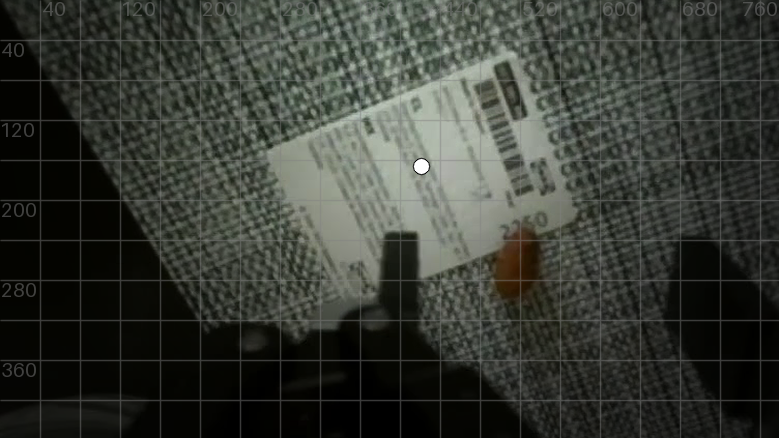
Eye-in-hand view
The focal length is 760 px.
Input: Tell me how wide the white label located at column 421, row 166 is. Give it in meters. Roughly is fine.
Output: Approximately 0.06 m
